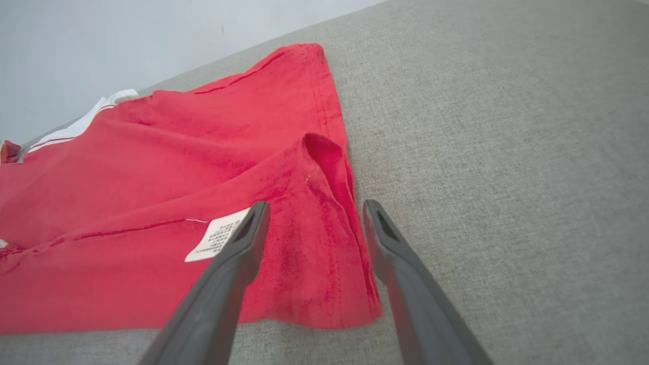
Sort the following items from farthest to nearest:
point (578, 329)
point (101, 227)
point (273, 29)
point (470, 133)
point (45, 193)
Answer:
1. point (273, 29)
2. point (45, 193)
3. point (101, 227)
4. point (470, 133)
5. point (578, 329)

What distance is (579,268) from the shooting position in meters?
0.095

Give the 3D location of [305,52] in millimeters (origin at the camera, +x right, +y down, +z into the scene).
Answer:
(-16, -135, 225)

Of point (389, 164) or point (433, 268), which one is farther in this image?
point (389, 164)

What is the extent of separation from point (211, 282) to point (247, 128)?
153 millimetres

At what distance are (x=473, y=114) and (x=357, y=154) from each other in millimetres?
75

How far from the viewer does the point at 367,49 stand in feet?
0.749

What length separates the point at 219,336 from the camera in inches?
2.53

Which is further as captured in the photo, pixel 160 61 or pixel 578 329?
pixel 160 61

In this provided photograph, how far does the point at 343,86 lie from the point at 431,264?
0.155m

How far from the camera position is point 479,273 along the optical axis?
0.344 feet

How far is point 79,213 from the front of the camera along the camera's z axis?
195 mm

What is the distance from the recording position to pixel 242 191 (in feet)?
0.507

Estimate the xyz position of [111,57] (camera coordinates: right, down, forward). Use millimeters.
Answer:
(-463, -313, 520)

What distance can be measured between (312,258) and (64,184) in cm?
25.0

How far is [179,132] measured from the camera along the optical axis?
0.717 feet

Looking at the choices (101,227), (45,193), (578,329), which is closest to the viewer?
(578,329)

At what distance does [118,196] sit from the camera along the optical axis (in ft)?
0.635

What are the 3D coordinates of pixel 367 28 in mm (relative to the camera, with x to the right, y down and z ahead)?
(47, -184, 261)

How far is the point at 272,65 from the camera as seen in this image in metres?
0.234

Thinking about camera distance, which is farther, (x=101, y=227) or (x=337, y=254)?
(x=101, y=227)

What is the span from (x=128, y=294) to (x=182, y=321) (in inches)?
4.89

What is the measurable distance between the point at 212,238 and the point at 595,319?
0.177m
